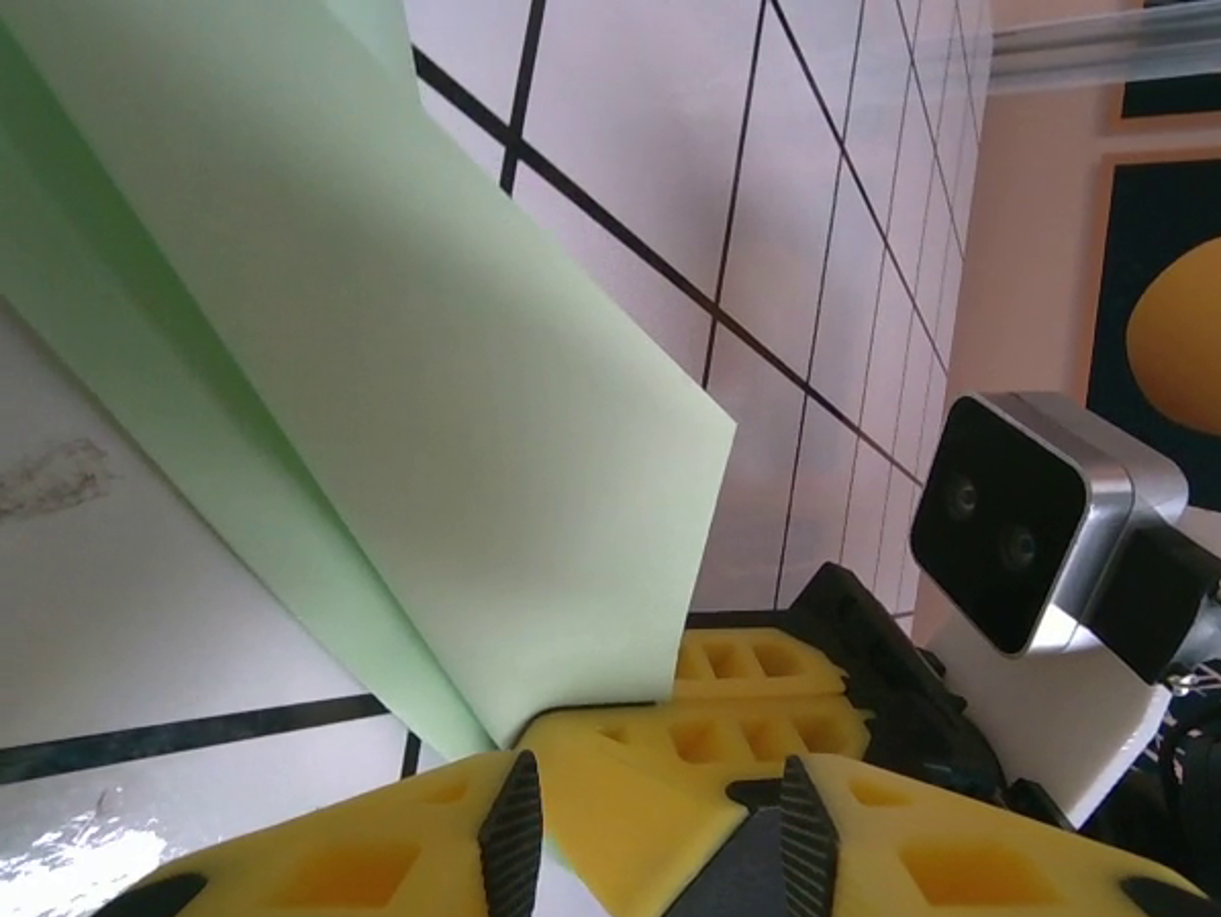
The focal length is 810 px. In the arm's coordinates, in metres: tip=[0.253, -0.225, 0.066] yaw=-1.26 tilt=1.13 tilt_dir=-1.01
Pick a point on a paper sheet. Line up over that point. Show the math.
Paper sheet: pixel (252, 123)
Where the gripper would land: (307, 688)
Offset right in the image ~ -0.004 m
Offset up in the image ~ 0.076 m
Image right, in the arm's axes = (cos(yaw), sin(yaw)) = (cos(-1.26), sin(-1.26)) = (0.306, -0.952)
Image up, in the arm's axes = (-sin(yaw), cos(yaw)) = (0.952, 0.306)
Move = offset right * image right + offset up * image up = -0.004 * (0.306, -0.952) + 0.076 * (0.952, 0.306) = (0.071, 0.027) m
New position = tip + move = (0.253, -0.225) + (0.071, 0.027) = (0.324, -0.198) m
Length of the move = sqrt(0.071**2 + 0.027**2) = 0.076 m
Lined up to begin with (within 0.02 m)? 0.076 >= 0.02, so no
